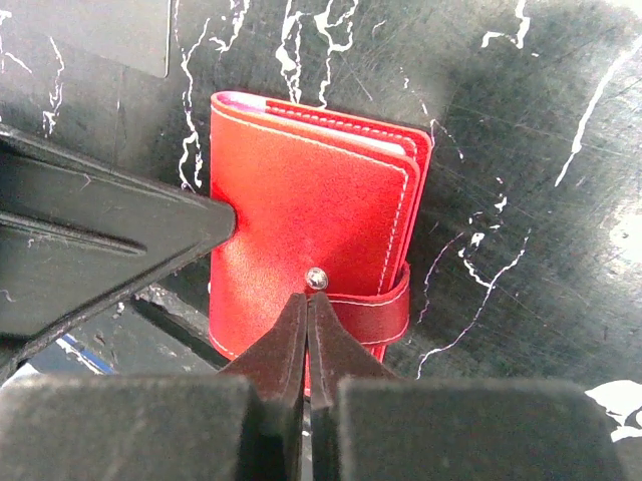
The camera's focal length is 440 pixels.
what is distance of pixel x=466, y=250 to the camera
14.2 cm
what is distance of pixel x=512, y=71 to the camera
11.7 cm
what is distance of pixel x=521, y=368 to the camera
14.8 cm
